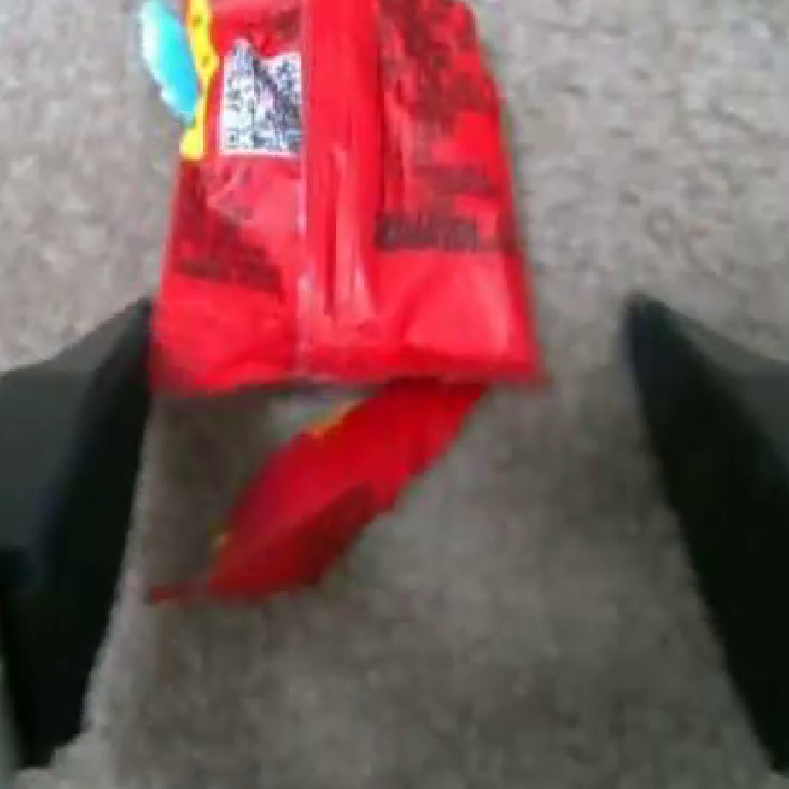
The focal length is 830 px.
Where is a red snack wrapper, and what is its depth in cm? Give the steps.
Position in the image: (335, 154)
Endpoints: (171, 236), (511, 187)
Size in the image = √((511 − 171)² + (236 − 187)²) = 344 px
Physical size ≈ 5.1 cm
Distance = focal length × physical size / size in the image = 830 × 5.1 / 344 = 12.3 cm
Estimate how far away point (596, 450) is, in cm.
12.1
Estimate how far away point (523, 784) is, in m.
0.111
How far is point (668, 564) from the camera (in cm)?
11.7
